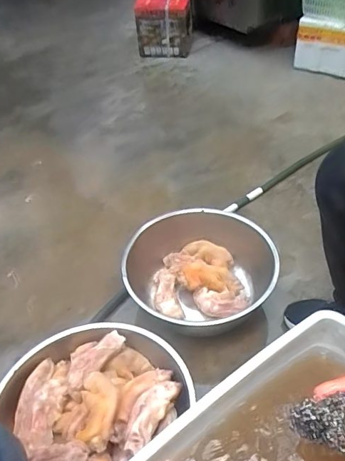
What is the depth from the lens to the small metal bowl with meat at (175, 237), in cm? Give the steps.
Edges: (120, 272), (279, 272)
True size across the view ≈ 41.5 cm
Apparent size = 279 − 120 = 159 px
Focal length ≈ 420 px
Distance = focal length × true size ÷ apparent size = 420 × 41.5 ÷ 159 = 109.6 cm
